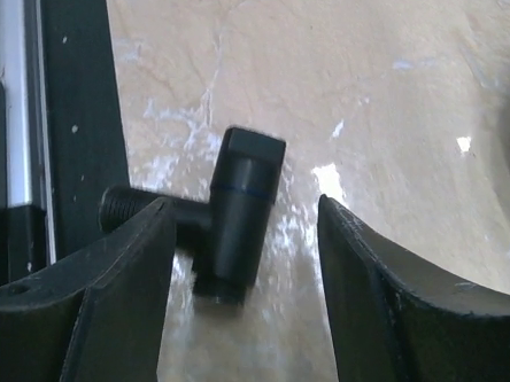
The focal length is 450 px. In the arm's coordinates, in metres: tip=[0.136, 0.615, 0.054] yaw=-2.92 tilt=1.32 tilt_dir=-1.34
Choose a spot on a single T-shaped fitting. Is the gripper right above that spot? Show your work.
Single T-shaped fitting: at (242, 203)
Where the gripper would land: (247, 219)
Error right in the picture ≈ -0.001 m
Error up in the picture ≈ 0.005 m
Picture right, in the arm's axes = (cos(yaw), sin(yaw)) = (cos(-2.92), sin(-2.92)) = (-0.976, -0.220)
Picture up, in the arm's axes = (-sin(yaw), cos(yaw)) = (0.220, -0.976)
Move = error right × picture right + error up × picture up = -0.001 × (-0.976, -0.220) + 0.005 × (0.220, -0.976) = (0.002, -0.005) m
Goal = tip + move = (0.136, 0.615) + (0.002, -0.005) = (0.138, 0.610) m
Distance to move = √(0.002² + (-0.005)²) = 0.005 m
Lined up (within 0.02 m)? 0.005 < 0.02, so yes
